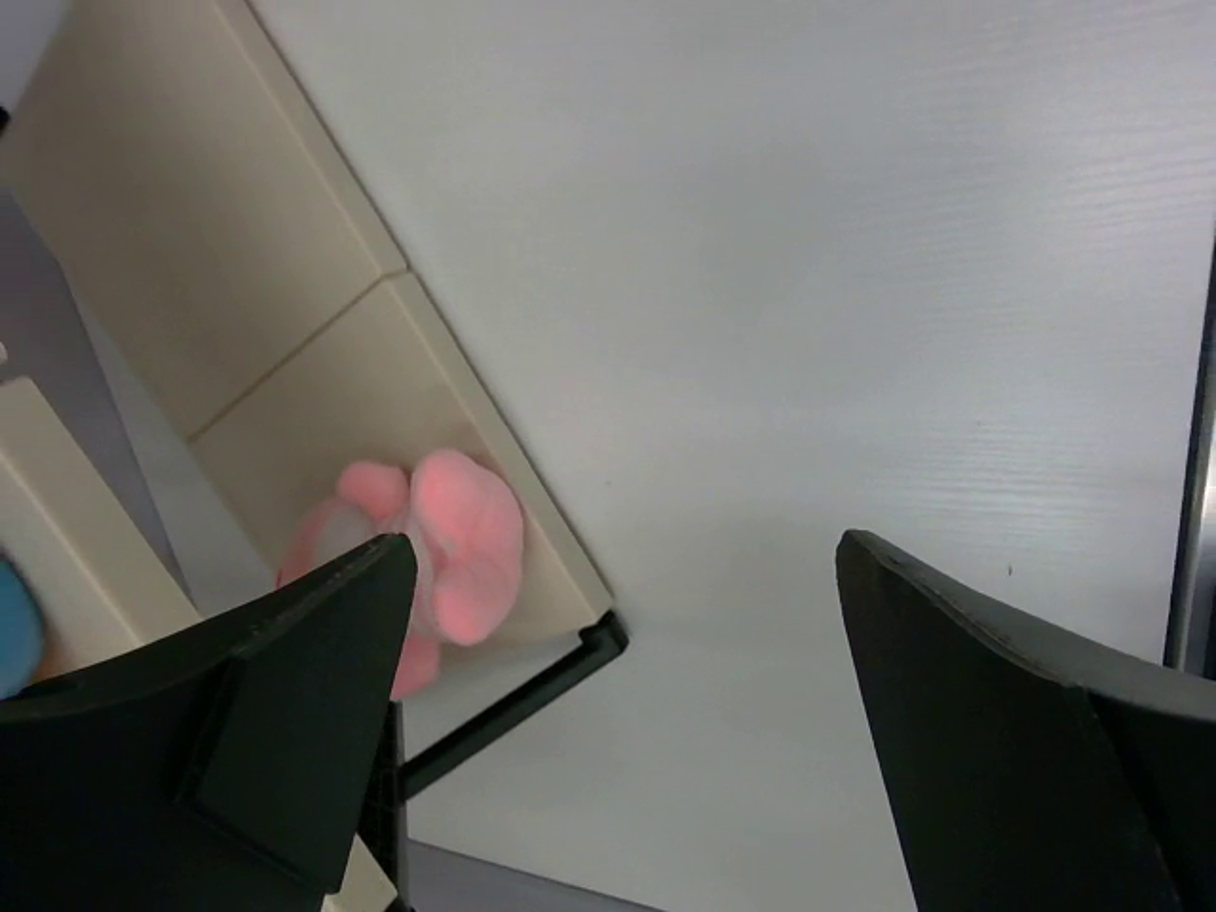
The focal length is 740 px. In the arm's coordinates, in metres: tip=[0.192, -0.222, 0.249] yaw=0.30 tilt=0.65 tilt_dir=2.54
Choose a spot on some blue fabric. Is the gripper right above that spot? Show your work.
Blue fabric: at (19, 612)
Going straight down, the gripper lands at: (840, 333)
Offset right in the image ≈ -0.238 m
Offset up in the image ≈ -0.075 m
Image right, in the arm's axes = (cos(yaw), sin(yaw)) = (cos(0.30), sin(0.30)) = (0.955, 0.296)
Image up, in the arm's axes = (-sin(yaw), cos(yaw)) = (-0.296, 0.955)
Move = offset right × image right + offset up × image up = -0.238 × (0.955, 0.296) + (-0.075) × (-0.296, 0.955) = (-0.205, -0.142) m
New position = tip + move = (0.192, -0.222) + (-0.205, -0.142) = (-0.013, -0.364) m
Length of the move = √((-0.205)² + (-0.142)²) = 0.249 m
Lined up (within 0.02 m)? 0.249 ≥ 0.02, so no
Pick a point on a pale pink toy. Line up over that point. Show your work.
Pale pink toy: at (458, 512)
Going straight down, the gripper lands at: (840, 333)
Offset right in the image ≈ -0.164 m
Offset up in the image ≈ -0.090 m
Image right, in the arm's axes = (cos(yaw), sin(yaw)) = (cos(0.30), sin(0.30)) = (0.955, 0.296)
Image up, in the arm's axes = (-sin(yaw), cos(yaw)) = (-0.296, 0.955)
Move = offset right × image right + offset up × image up = -0.164 × (0.955, 0.296) + (-0.090) × (-0.296, 0.955) = (-0.130, -0.134) m
New position = tip + move = (0.192, -0.222) + (-0.130, -0.134) = (0.062, -0.356) m
Length of the move = √((-0.130)² + (-0.134)²) = 0.187 m
Lined up before moving (within 0.02 m)? 0.187 ≥ 0.02, so no
